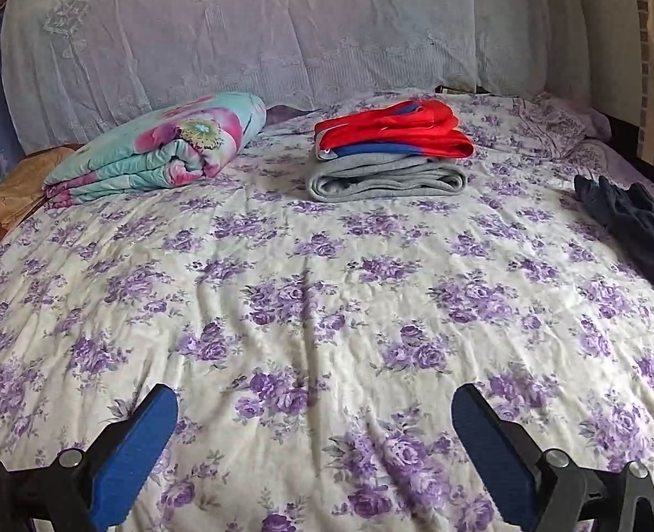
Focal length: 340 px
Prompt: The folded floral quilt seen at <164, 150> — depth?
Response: ~521 mm.

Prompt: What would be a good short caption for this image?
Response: Folded bedding and clothes on a flowery bed

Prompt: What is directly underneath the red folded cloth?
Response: A folded grey cloth is under it.

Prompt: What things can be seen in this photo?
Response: A bed with a purple-flowered sheet, a rolled-up turquoise and pink blanket, a stack of red and grey folded cloth, a dark crumpled cloth, a pale curtain or cloth behind, and two gripper fingers with blue pads.

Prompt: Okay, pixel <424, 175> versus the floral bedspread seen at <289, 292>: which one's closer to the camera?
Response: The floral bedspread seen at <289, 292>.

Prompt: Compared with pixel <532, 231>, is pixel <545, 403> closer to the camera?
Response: Yes.

